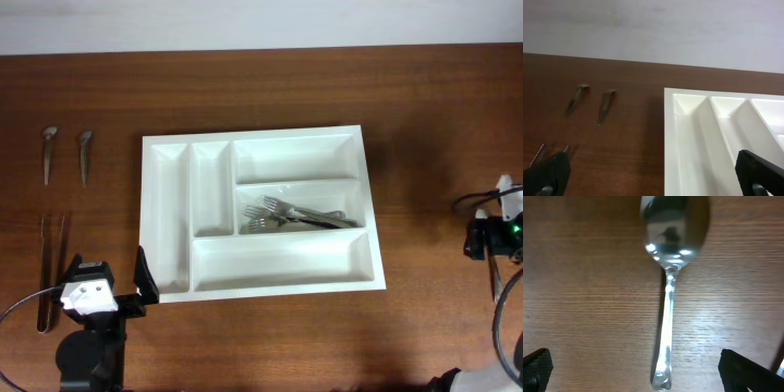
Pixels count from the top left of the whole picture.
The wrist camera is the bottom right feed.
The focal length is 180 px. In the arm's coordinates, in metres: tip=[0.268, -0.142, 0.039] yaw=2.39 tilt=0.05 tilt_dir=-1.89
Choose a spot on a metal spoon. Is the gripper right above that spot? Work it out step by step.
Metal spoon: at (670, 277)
Where the gripper would land: (635, 313)
Gap right in the picture ~ 0.024 m
Gap up in the picture ~ 0.032 m
Picture right, in the arm's axes = (cos(yaw), sin(yaw)) = (cos(2.39), sin(2.39)) = (-0.731, 0.683)
Picture up, in the arm's axes = (-sin(yaw), cos(yaw)) = (-0.683, -0.731)
Move = gap right * picture right + gap up * picture up = 0.024 * (-0.731, 0.683) + 0.032 * (-0.683, -0.731) = (-0.039, -0.007) m
New position = tip + move = (0.268, -0.142) + (-0.039, -0.007) = (0.229, -0.149) m
Distance to move = sqrt((-0.039)**2 + (-0.007)**2) = 0.040 m
Lined up (within 0.02 m)? 0.040 >= 0.02, so no
